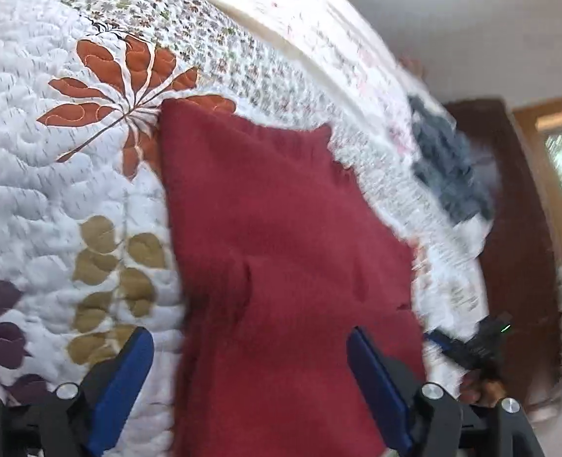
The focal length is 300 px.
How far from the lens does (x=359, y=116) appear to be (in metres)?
0.61

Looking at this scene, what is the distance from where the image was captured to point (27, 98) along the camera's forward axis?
0.391 feet

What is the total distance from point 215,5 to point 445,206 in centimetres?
92.4

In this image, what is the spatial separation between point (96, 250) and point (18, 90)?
11.6 centimetres

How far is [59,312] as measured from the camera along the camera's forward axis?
112 millimetres

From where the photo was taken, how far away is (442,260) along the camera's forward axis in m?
0.80

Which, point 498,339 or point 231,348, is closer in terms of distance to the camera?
point 231,348

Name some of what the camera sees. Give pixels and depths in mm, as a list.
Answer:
- bed [3, 207]: 102 mm
- red sweater [278, 276]: 230 mm

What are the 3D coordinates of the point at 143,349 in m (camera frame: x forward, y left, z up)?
(0.101, 0.052, -0.046)

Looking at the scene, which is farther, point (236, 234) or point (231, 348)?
point (236, 234)

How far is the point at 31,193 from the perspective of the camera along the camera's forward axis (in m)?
0.12

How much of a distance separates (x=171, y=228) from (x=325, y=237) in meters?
0.17

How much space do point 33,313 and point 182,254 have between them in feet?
0.30

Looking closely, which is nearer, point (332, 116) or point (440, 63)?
point (332, 116)

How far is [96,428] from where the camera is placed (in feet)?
0.18

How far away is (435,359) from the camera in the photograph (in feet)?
1.94

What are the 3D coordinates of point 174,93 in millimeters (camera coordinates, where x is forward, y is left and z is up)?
(226, 87, 117)

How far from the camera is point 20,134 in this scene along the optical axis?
0.11 metres
